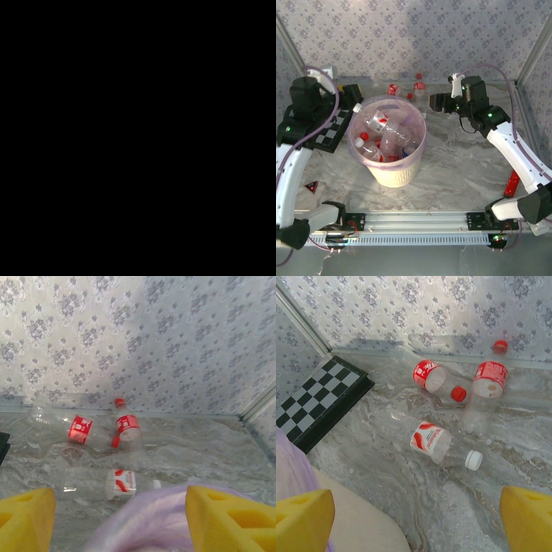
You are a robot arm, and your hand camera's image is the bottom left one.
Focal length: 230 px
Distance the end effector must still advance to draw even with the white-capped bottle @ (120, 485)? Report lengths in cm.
30.0 cm more.
